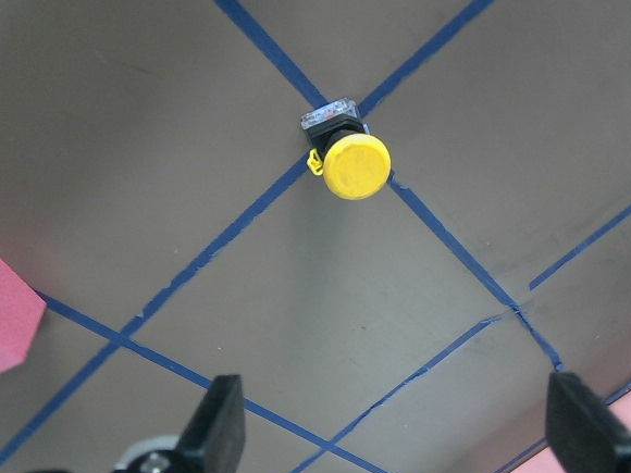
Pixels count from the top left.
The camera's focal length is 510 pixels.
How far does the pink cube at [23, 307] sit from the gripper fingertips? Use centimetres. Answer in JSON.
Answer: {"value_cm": 29.4}
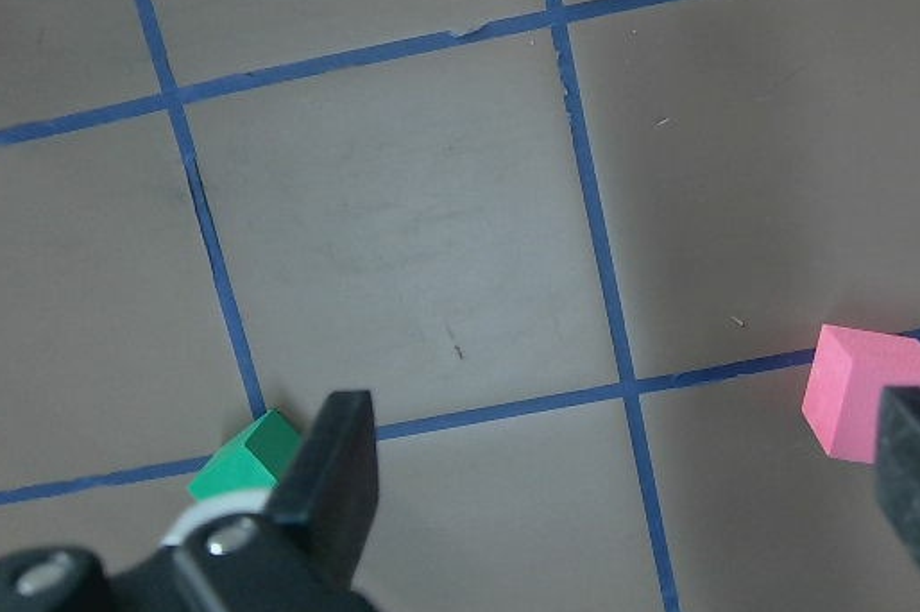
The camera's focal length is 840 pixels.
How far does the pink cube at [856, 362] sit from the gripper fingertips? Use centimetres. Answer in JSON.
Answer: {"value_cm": 33.9}
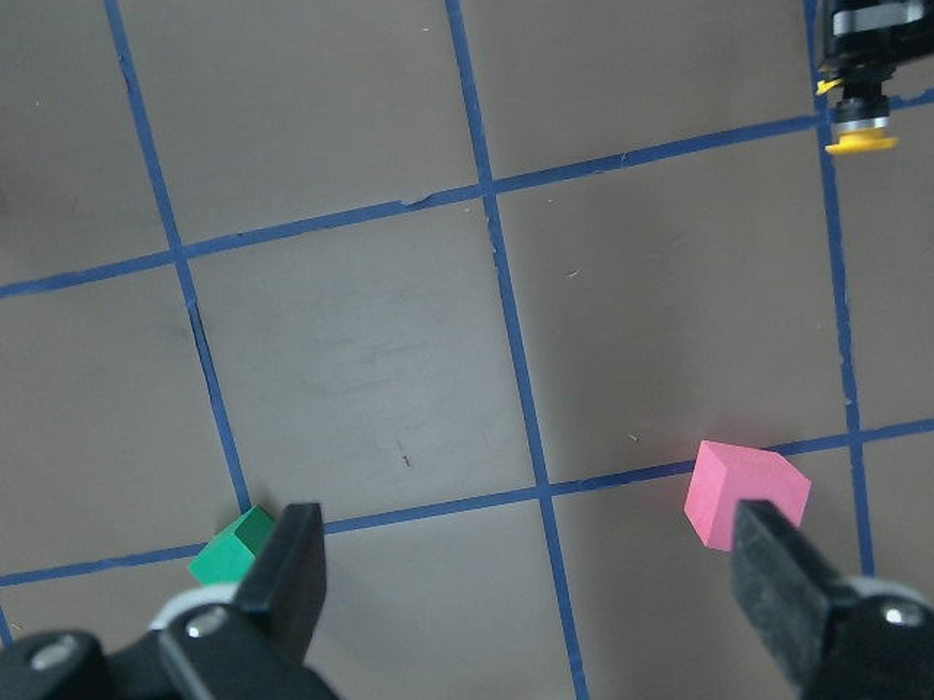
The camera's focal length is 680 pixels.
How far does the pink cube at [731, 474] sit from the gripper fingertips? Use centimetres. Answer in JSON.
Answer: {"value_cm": 34.3}
